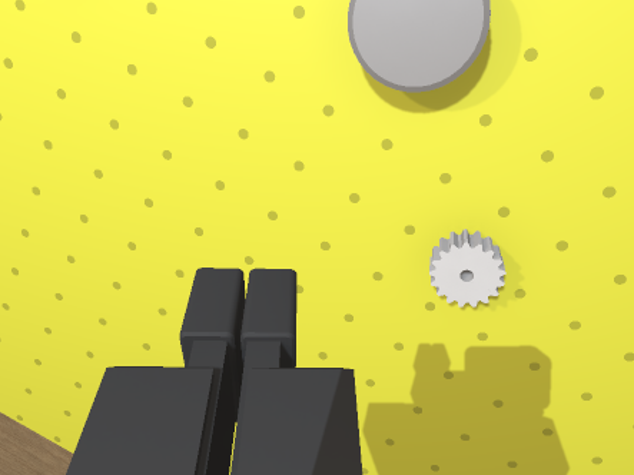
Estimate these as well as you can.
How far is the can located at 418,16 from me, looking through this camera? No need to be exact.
0.30 m.
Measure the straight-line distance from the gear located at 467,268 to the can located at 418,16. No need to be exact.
0.18 m.
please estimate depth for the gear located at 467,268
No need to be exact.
0.38 m.
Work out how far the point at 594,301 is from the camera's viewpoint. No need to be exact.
0.39 m.
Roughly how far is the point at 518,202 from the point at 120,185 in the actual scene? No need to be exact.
0.32 m.
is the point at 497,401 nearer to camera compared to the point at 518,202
No.
